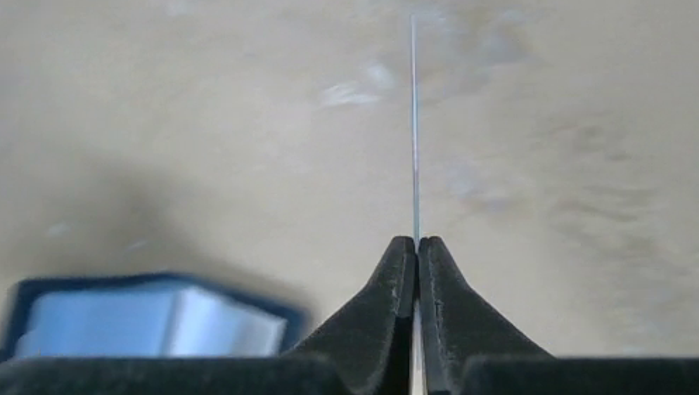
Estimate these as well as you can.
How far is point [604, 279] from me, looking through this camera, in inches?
Its depth is about 12.3in.
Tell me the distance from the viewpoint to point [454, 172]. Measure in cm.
About 33.1cm from the camera.
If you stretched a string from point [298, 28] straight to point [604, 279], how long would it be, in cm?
My estimate is 21.8cm.
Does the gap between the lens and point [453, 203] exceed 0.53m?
no
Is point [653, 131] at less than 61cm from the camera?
yes
